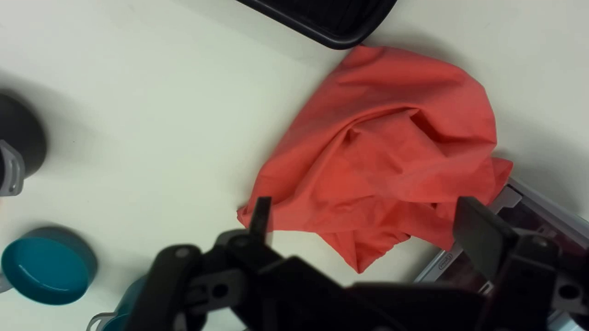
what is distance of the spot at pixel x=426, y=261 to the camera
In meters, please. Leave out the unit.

0.510

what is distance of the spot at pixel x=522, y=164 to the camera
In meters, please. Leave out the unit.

0.454

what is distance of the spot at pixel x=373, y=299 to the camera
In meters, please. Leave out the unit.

0.087

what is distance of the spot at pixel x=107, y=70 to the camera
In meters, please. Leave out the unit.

0.381

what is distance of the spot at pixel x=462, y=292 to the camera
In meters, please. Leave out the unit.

0.094

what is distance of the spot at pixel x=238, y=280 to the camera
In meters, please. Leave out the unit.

0.112

